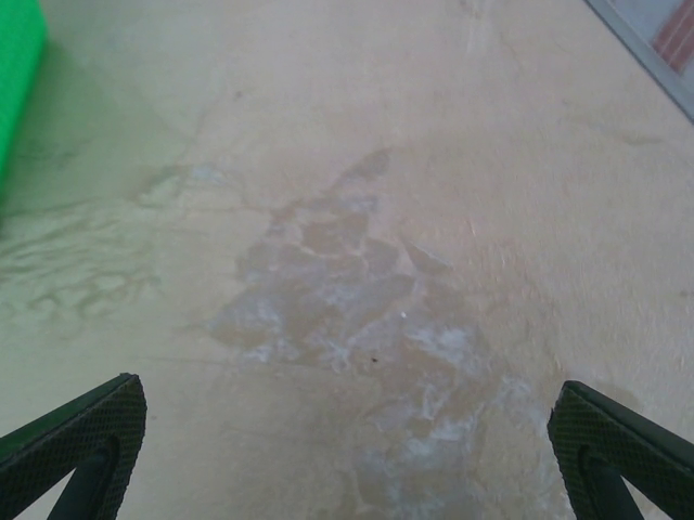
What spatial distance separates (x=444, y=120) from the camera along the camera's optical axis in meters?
0.22

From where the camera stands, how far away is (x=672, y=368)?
152 millimetres

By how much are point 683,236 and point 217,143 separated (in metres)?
0.21

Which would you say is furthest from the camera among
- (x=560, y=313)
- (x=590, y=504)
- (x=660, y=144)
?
(x=660, y=144)

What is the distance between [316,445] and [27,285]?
138mm

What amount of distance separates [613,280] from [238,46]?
233mm

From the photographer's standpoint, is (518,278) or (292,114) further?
(292,114)

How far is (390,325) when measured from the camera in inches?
6.44

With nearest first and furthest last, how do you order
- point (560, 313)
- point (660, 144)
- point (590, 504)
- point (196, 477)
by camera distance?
point (590, 504) → point (196, 477) → point (560, 313) → point (660, 144)

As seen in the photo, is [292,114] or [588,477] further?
[292,114]

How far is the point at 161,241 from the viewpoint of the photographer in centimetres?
18.6

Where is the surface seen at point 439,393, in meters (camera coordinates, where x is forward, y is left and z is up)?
(0.151, -0.034, -0.048)

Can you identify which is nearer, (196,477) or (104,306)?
(196,477)

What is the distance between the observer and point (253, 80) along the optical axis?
23.7cm

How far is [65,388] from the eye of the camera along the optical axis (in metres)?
0.16

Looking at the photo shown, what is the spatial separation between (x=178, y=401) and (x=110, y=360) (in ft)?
0.11

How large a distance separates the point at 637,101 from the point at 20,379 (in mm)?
306

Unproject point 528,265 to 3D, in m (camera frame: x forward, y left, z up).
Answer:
(0.174, -0.075, -0.004)

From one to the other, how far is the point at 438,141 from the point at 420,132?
1.0 centimetres

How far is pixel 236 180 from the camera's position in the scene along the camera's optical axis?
0.661 feet

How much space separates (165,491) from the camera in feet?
0.45

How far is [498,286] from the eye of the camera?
6.69 inches

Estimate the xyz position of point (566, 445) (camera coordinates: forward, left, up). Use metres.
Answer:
(0.090, -0.047, -0.040)
